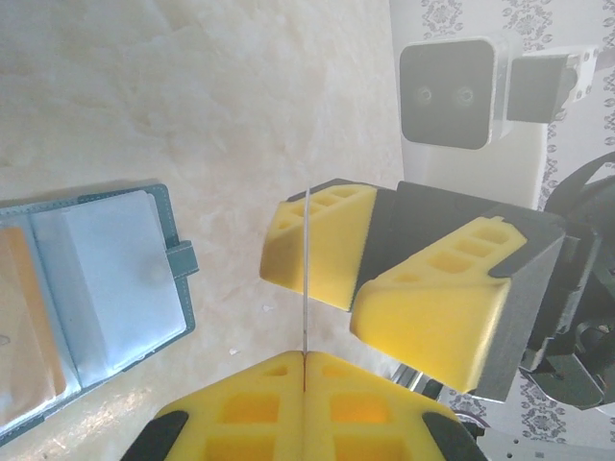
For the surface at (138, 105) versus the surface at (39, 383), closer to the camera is the surface at (39, 383).
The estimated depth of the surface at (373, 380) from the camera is 0.07 metres.
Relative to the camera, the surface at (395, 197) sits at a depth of 0.17 metres.
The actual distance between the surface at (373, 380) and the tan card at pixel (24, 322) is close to 0.17 metres.
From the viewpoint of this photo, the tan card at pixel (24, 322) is 0.17 metres away.
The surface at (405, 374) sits 0.61 metres from the camera.
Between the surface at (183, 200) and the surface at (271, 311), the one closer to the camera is the surface at (183, 200).
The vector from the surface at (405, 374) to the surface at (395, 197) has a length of 0.52 metres.
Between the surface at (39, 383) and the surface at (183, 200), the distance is 0.14 metres.
